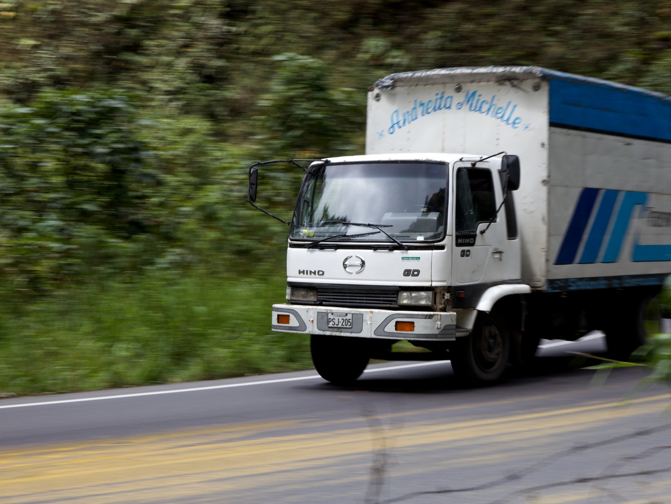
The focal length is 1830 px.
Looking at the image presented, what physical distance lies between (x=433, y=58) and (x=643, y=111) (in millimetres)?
22831

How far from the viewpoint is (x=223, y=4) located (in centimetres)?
4393

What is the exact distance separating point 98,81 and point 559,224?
75.5ft

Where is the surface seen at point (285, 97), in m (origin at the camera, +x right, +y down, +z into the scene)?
(-0.93, -2.86, 33.90)

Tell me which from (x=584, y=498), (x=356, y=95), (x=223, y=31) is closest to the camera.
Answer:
(x=584, y=498)

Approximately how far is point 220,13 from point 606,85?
23910 mm

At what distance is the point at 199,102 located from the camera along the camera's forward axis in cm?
4028

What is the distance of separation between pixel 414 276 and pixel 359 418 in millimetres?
2441

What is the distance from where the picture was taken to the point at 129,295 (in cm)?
2378

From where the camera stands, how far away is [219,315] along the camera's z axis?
22.9m

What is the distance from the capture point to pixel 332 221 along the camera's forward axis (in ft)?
59.3

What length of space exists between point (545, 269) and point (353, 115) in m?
16.4

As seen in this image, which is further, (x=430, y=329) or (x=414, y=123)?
(x=414, y=123)

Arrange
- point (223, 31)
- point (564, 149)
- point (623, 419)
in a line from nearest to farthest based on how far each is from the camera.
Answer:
point (623, 419), point (564, 149), point (223, 31)

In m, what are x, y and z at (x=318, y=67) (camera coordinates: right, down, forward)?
(-0.31, -3.45, 34.34)

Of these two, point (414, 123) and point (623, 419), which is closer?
point (623, 419)

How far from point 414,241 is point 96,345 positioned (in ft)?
16.6

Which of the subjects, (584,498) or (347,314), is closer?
(584,498)

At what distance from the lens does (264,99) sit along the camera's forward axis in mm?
34716

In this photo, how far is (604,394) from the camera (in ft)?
58.3

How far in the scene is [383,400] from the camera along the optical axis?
17016mm

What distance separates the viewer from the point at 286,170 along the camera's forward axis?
109 feet

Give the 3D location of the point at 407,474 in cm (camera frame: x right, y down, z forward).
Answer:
(44, 136, 1120)
